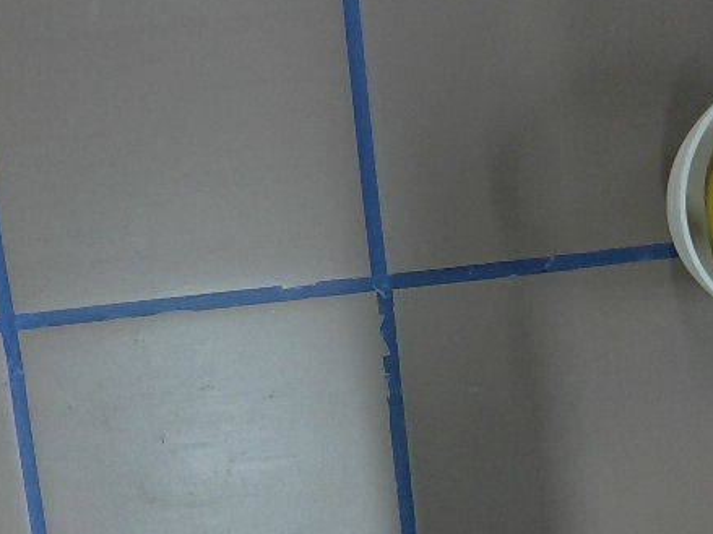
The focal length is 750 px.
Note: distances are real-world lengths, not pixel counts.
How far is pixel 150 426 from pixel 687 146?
36.0 cm

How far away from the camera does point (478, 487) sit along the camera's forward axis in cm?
48.5

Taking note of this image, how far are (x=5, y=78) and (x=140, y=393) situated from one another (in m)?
0.21

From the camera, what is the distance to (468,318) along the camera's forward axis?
18.84 inches

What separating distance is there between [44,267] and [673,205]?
380 millimetres

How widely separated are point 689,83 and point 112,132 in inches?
14.03

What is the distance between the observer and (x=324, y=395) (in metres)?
0.48

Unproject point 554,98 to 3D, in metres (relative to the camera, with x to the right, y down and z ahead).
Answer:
(0.121, -0.103, 0.472)

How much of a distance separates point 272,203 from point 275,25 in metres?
0.11

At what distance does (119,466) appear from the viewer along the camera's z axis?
0.48 meters

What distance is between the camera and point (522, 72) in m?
0.47

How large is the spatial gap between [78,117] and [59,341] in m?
0.14

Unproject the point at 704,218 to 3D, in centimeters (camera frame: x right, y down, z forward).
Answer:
(21.2, -2.9, 46.9)

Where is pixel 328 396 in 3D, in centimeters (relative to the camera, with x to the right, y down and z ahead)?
(-1.8, 8.4, 48.1)

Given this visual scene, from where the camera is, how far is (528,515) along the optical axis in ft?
1.59

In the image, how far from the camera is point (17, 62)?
0.47m

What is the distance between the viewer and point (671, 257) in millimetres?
479

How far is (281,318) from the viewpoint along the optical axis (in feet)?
1.57
